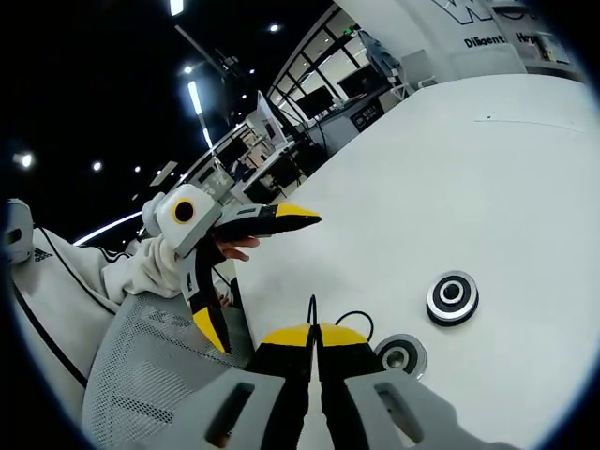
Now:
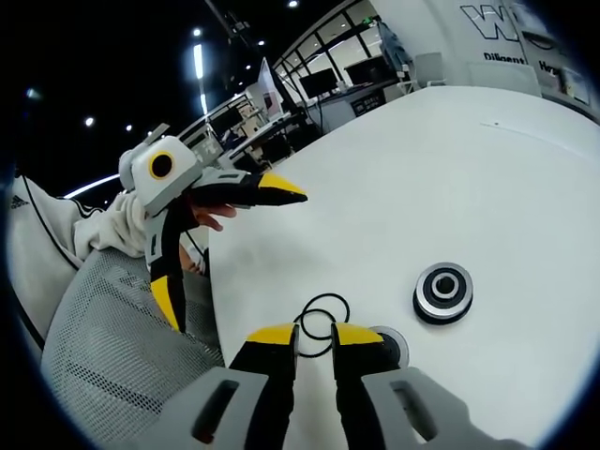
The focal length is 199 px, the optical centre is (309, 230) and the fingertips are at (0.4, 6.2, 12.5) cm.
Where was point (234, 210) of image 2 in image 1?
[257, 240]
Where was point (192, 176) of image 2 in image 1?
[213, 216]
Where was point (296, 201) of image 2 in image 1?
[312, 222]
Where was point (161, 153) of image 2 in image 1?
[182, 200]
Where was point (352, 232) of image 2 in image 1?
[367, 251]
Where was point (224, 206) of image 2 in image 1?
[247, 238]
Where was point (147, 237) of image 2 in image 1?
[181, 276]
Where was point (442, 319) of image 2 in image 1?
[452, 321]
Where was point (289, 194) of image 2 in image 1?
[304, 218]
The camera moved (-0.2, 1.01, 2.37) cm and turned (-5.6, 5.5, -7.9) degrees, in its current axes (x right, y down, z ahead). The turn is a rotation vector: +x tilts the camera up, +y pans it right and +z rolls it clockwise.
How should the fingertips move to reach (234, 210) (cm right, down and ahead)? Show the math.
Match in image 1: (257, 240)
Lens distortion: small
With the camera's turn undone = (257, 240) rotated by (5.6, -5.5, 7.9) degrees = (236, 212)
Parallax in x = 236 − 234 = 2 px, too small to triangulate
Depth by eye ≈ 24.4 cm
Right of the camera ≈ -9.7 cm
Down from the camera ≈ -2.6 cm
Offset = (right, down, depth) − fingertips = (-9.7, -2.6, 24.4) − (0.4, 6.2, 12.5) = (-10.1, -8.8, 11.9) cm
Between the fingers? no
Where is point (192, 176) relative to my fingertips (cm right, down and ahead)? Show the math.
Match in image 1: (213, 216)
Lens distortion: too large to triangulate
Depth by eye ≈ 18.4 cm
Right of the camera ≈ -12.7 cm
Down from the camera ≈ -5.9 cm
Offset = (right, down, depth) − fingertips = (-12.7, -5.9, 18.4) − (0.4, 6.2, 12.5) = (-13.1, -12.1, 5.9) cm
Between the fingers? no
